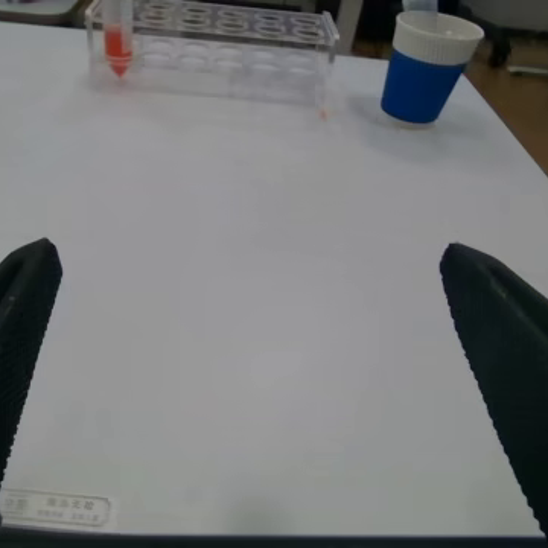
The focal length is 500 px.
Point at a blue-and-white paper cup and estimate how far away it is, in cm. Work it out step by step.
Position in the image: (436, 38)
Edge pixels: (390, 61), (459, 74)
Size in pixels = sqrt((459 - 390)^2 + (74 - 61)^2) = 70 px
Real size ≈ 6.3 cm
Depth = focal length * real size / size in pixels = 500 * 6.3 / 70 = 45.0 cm
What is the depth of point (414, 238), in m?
0.373
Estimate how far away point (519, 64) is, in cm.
281.3
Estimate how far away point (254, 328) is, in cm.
29.7
